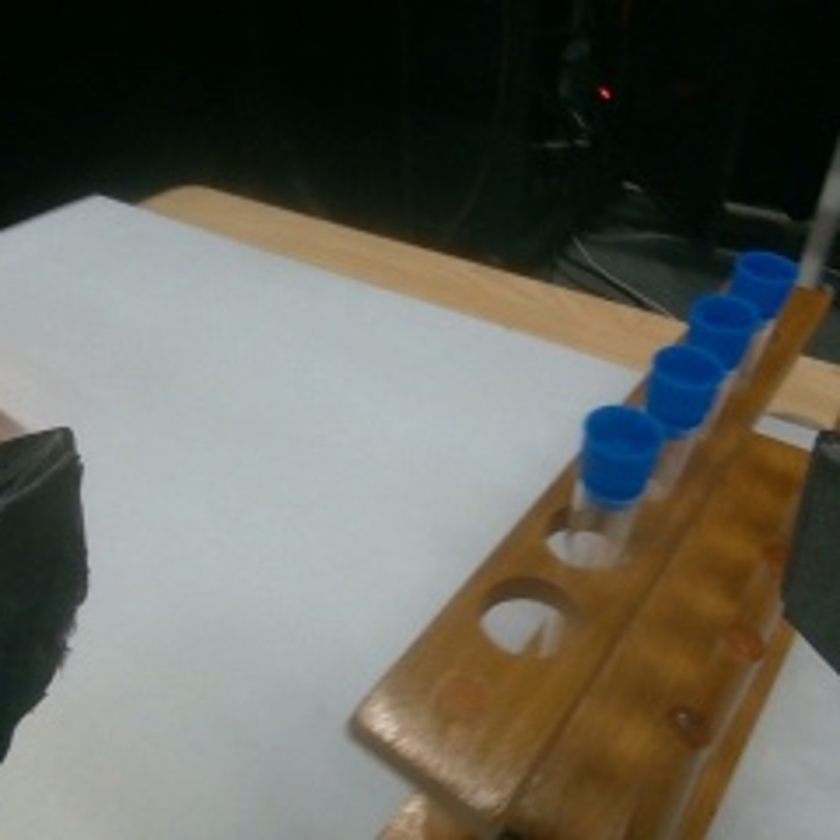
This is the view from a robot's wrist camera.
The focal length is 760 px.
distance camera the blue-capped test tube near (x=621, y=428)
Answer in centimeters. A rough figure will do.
about 16 cm
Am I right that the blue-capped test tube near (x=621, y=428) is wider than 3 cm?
nope
